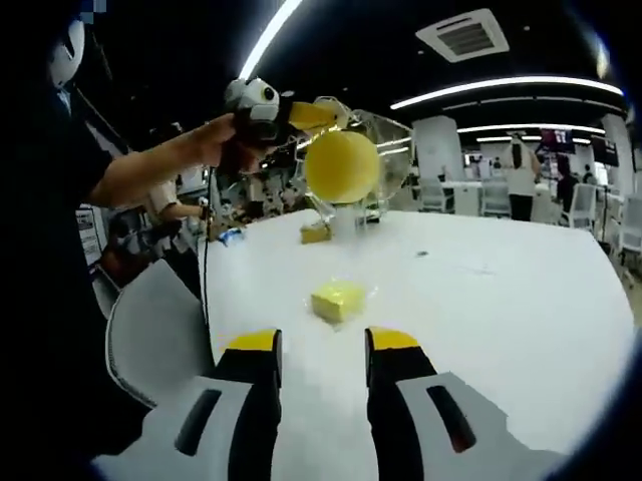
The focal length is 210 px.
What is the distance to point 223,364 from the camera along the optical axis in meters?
0.067

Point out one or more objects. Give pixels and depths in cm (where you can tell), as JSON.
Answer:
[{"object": "small pale yellow silicone block", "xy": [338, 300], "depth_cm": 36.5}, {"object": "wide white table", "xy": [522, 301]}]

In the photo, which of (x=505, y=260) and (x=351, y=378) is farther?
(x=505, y=260)

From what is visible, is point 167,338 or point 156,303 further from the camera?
point 156,303

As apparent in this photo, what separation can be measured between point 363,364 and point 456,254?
1.493 feet

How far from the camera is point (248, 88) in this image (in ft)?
0.748

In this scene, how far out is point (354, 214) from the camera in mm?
943

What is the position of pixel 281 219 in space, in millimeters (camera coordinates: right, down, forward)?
(-353, -149, 1788)

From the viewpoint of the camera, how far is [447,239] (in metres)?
0.655

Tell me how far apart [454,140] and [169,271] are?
5941mm

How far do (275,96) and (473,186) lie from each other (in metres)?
3.101

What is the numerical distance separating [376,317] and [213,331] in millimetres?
332

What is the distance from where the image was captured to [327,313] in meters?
0.379

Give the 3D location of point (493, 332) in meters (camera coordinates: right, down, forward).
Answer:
(0.267, 0.149, 0.227)

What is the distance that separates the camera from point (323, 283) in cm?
53.2

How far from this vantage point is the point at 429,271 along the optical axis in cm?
47.9

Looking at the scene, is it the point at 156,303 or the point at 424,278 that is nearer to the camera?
the point at 156,303

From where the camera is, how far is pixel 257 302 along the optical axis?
48.2cm
